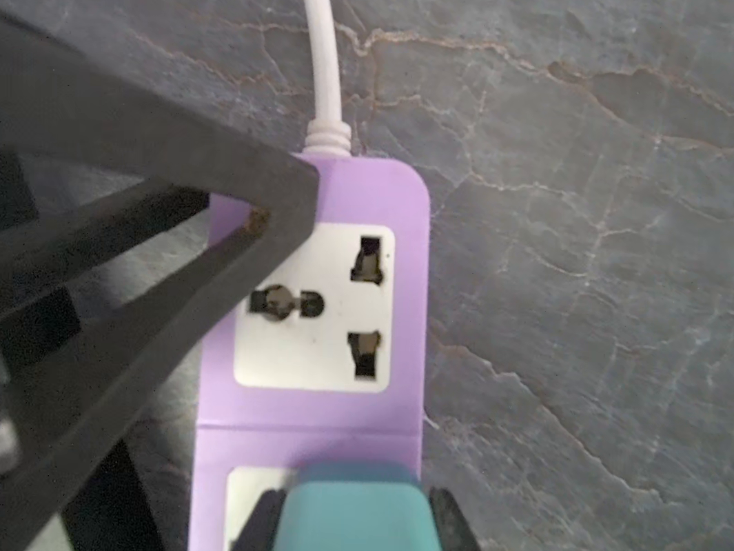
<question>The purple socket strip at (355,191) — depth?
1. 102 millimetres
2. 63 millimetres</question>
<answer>1.</answer>
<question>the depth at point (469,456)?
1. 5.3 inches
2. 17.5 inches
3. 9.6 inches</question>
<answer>1.</answer>
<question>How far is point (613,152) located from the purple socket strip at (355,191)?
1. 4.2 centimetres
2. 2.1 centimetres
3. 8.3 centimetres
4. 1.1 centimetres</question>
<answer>3.</answer>
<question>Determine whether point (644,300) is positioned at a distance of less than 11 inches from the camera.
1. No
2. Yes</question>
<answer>2.</answer>
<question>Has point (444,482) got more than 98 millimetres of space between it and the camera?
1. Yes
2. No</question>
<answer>1.</answer>
